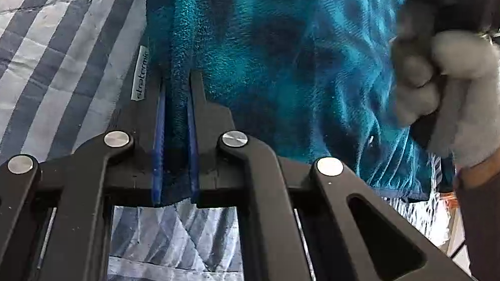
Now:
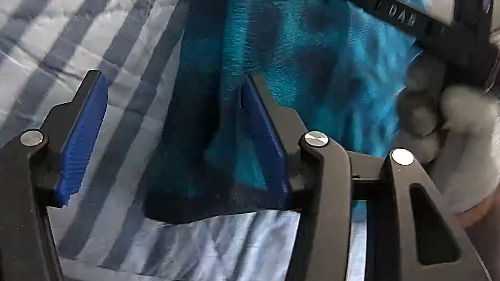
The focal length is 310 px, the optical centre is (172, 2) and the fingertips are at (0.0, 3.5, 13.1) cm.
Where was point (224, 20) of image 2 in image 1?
out of view
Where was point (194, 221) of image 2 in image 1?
[165, 205]
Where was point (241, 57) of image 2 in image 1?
[190, 35]
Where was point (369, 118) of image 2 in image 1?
[356, 86]
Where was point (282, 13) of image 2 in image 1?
out of view
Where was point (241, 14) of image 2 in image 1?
out of view
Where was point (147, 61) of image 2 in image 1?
[91, 46]
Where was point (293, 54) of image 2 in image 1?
[249, 26]
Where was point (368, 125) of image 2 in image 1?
[356, 94]
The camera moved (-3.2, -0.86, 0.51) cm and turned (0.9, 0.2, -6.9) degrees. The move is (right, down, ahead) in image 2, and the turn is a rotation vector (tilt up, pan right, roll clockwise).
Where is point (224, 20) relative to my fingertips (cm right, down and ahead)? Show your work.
In image 1: out of view, so can't triangulate
Depth by eye: about 16.8 cm
Right of the camera = (x - centre x) * depth / focal length = (224 - 172) * 16.8 / 310 = 2.8 cm
Down from the camera = (y - centre y) * depth / focal length = (20 - 2) * 16.8 / 310 = 1.0 cm
Offset = (right, down, depth) - fingertips = (2.8, 1.0, 16.8) - (0.0, 3.5, 13.1) = (2.8, -2.5, 3.7) cm
Is that point where the fingertips would close? no
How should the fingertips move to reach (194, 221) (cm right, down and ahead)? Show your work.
In image 1: (165, 205)
Lens distortion: too large to triangulate
Depth by eye: about 12.2 cm
Right of the camera: about 1.1 cm
Down from the camera: about 10.6 cm
Offset = (right, down, depth) - fingertips = (1.1, 10.6, 12.2) - (0.0, 3.5, 13.1) = (1.1, 7.1, -0.9) cm
Is that point where the fingertips would close? no
